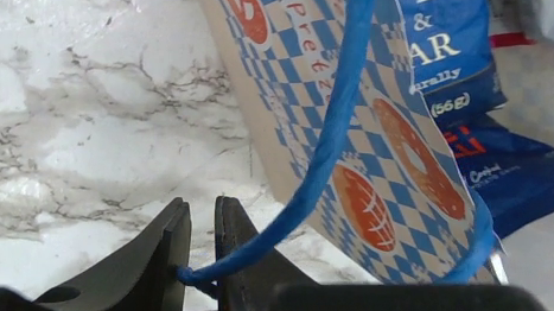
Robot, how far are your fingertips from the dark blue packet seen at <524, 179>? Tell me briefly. The distance from the fingertips to the dark blue packet seen at <524, 179> is 20.4 cm.
